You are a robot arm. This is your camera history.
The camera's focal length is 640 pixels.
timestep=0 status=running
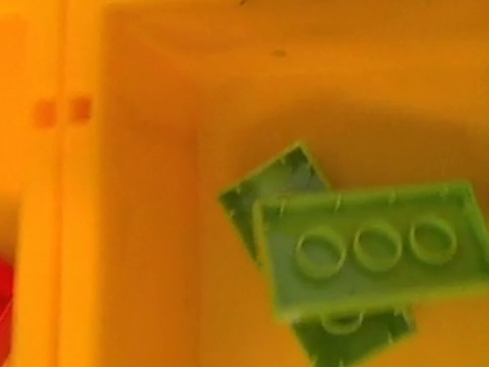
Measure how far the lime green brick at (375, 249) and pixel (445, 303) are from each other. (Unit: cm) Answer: Approximately 4.7 centimetres
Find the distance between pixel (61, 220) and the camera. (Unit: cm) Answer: Approximately 15.0 centimetres
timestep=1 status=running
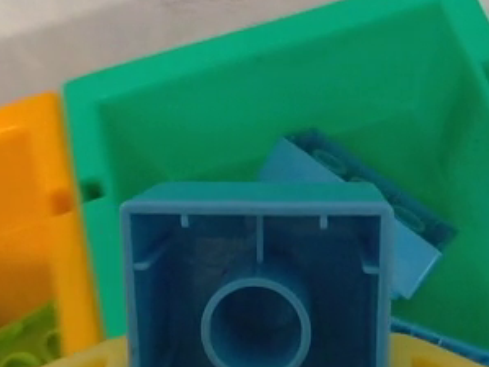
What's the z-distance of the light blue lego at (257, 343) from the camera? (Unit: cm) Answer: Approximately 7.8 centimetres
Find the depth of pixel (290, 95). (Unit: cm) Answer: Approximately 20.2 centimetres
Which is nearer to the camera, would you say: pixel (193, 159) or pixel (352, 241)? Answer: Pixel (352, 241)
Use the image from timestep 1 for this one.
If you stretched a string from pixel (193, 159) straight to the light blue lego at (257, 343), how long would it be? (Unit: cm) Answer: Approximately 15.3 centimetres
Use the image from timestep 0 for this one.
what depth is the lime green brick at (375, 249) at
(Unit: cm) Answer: Approximately 17.1 centimetres
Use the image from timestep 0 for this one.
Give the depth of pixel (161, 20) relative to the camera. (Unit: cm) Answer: Approximately 15.5 centimetres
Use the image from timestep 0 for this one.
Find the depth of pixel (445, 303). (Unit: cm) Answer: Approximately 20.3 centimetres
